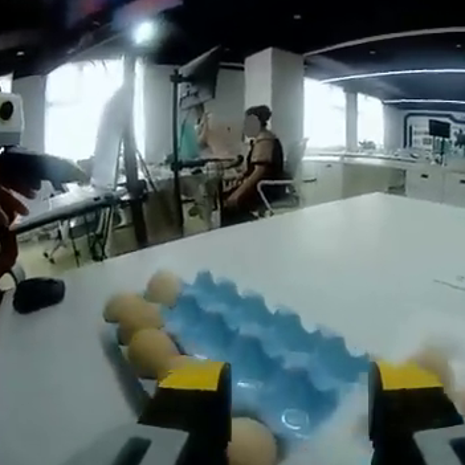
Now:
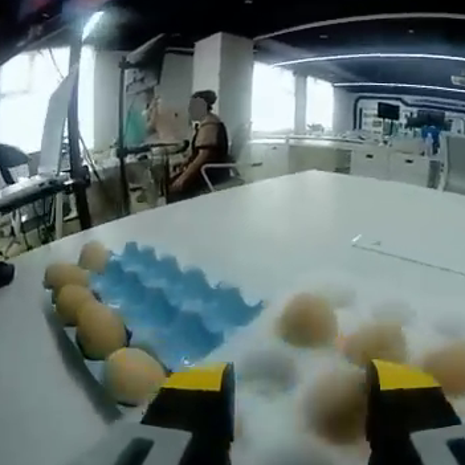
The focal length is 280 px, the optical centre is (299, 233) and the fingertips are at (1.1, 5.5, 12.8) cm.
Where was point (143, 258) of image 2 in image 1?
[202, 283]
